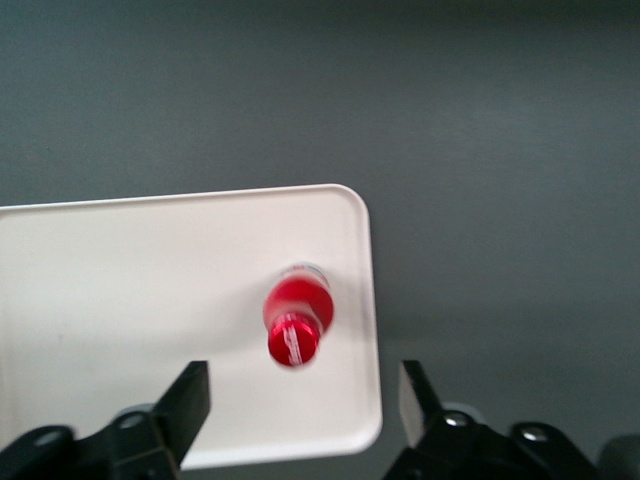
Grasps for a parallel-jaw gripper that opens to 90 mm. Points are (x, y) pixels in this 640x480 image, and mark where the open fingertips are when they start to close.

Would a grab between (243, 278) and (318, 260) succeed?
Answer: No

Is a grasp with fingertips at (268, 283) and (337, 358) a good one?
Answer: Yes

